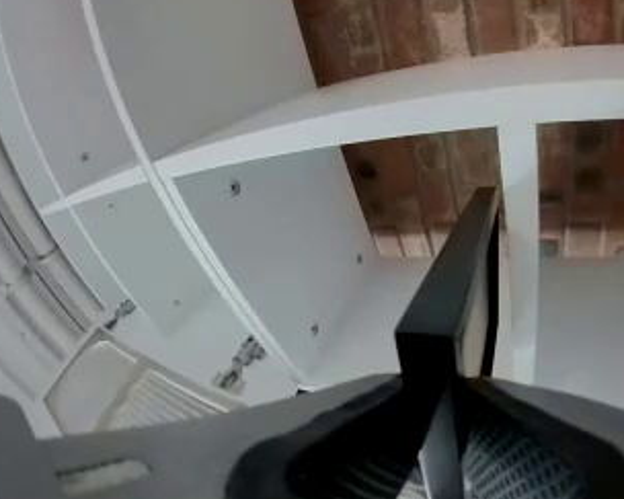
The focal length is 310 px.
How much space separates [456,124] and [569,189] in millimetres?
397

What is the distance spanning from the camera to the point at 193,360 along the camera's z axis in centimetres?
51.9

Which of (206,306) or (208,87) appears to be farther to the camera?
(206,306)

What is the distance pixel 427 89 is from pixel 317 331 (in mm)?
325

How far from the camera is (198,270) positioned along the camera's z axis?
2.187 feet

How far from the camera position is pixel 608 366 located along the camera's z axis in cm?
20.3

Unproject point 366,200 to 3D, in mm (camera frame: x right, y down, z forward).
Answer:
(97, -91, 569)

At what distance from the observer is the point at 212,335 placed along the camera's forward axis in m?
0.549

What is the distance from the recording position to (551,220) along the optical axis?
0.391 m

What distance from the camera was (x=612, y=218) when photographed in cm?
32.4

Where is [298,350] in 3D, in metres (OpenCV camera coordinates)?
(-0.019, 0.117, 0.371)

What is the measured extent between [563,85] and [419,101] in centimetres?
5.8

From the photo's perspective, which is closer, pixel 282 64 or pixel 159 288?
pixel 282 64

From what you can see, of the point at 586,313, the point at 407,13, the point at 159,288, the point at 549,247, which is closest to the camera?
the point at 586,313

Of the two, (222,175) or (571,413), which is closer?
(571,413)

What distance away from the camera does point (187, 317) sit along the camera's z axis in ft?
2.076

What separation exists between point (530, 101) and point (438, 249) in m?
0.494

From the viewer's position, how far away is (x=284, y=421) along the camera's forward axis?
0.247 feet

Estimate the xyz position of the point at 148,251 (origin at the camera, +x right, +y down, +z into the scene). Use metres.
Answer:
(-0.300, 0.006, 0.588)

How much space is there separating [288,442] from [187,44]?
1.052ft

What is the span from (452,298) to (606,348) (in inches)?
11.58

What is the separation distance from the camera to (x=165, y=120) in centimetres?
26.1

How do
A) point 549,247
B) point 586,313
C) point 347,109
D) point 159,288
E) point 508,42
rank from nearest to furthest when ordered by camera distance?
point 347,109 < point 586,313 < point 508,42 < point 549,247 < point 159,288
